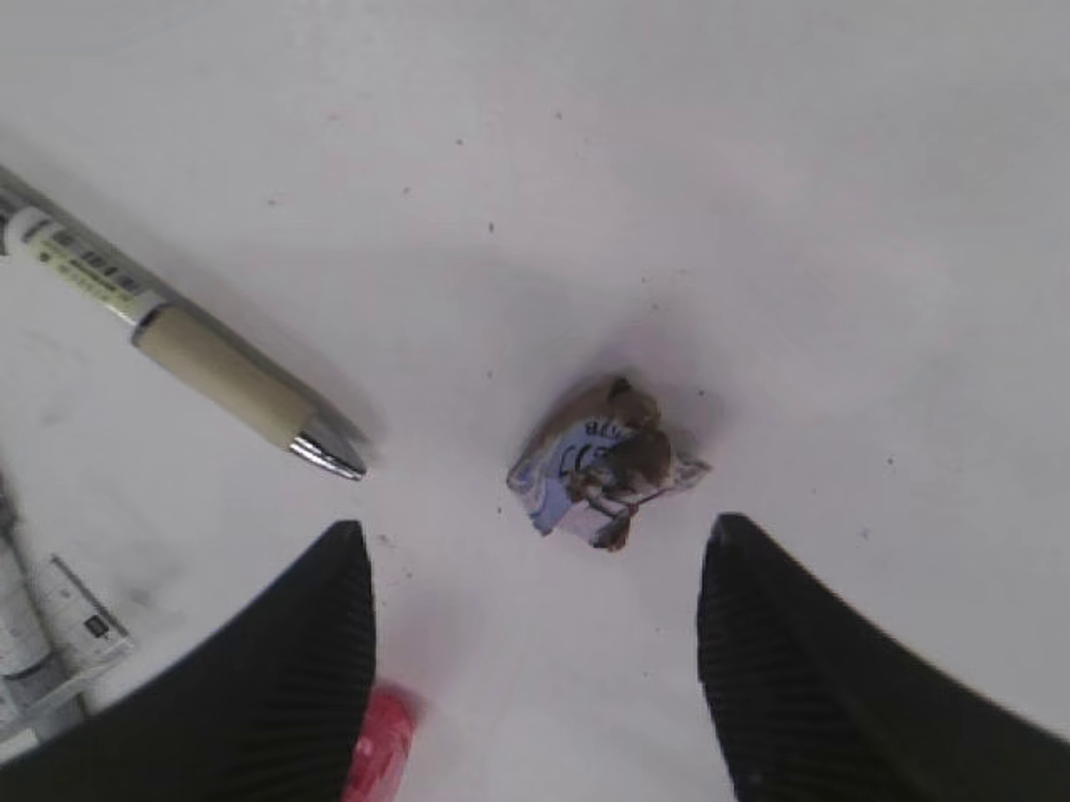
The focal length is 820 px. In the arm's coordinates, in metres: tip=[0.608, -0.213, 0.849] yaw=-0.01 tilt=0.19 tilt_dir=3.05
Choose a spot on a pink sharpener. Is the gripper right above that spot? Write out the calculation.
Pink sharpener: pixel (382, 746)
Where the gripper would land: (560, 436)
Error right in the image: about -0.040 m
Error up in the image: about -0.084 m
Image right, in the arm's axes = (cos(yaw), sin(yaw)) = (cos(-0.01), sin(-0.01)) = (1.000, -0.010)
Image up, in the arm's axes = (-sin(yaw), cos(yaw)) = (0.010, 1.000)
Move = error right * image right + error up * image up = -0.040 * (1.000, -0.010) + (-0.084) * (0.010, 1.000) = (-0.041, -0.084) m
Goal = tip + move = (0.608, -0.213) + (-0.041, -0.084) = (0.567, -0.297) m
Length of the move = sqrt((-0.041)^2 + (-0.084)^2) = 0.093 m
Lined up (within 0.02 m)? 0.093 >= 0.02, so no
